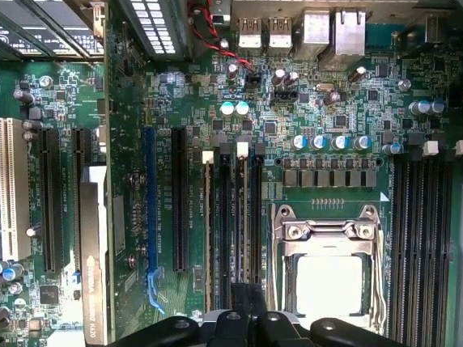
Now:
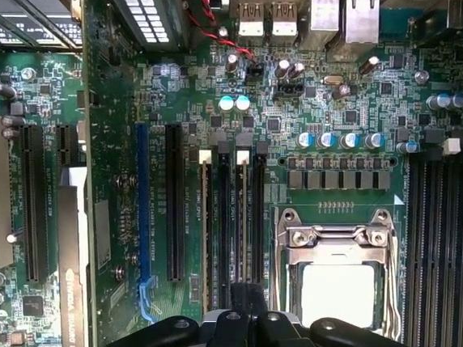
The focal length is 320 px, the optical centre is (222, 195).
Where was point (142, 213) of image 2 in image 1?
[149, 209]
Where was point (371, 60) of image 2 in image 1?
[358, 69]
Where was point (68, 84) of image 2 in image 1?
[82, 91]
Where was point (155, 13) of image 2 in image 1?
[165, 29]
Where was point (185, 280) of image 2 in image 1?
[189, 271]
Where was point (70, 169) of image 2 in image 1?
[90, 168]
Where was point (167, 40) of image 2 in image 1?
[173, 51]
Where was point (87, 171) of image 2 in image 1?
[106, 169]
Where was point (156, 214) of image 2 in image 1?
[163, 210]
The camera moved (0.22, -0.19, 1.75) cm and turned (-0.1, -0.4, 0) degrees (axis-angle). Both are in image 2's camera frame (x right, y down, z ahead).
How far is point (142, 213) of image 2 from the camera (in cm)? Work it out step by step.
In image 1: (149, 209)
Lens distortion: small
Corrected for the turn = (149, 209) rotated by (0.1, 0.4, 0) degrees = (151, 208)
Disparity in x = 151 − 142 = 9 px, too small to triangulate
Depth by eye ≈ 18.2 cm
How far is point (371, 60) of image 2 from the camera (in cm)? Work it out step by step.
In image 1: (358, 69)
Lens distortion: small
Corrected for the turn = (358, 69) rotated by (0.1, 0.4, 0) degrees = (361, 68)
Disparity in x = 361 − 371 = -10 px
Pixels from centre = 361 − 222 = 139 px
Depth = (focal length × move right − pixels from centre × move ahead) ÷ disparity = (320 × 0.22 − 139 × 1.75) ÷ (-10) = (70.4 − 243.25) ÷ (-10) = -172.85 ÷ (-10) = 17.3 cm
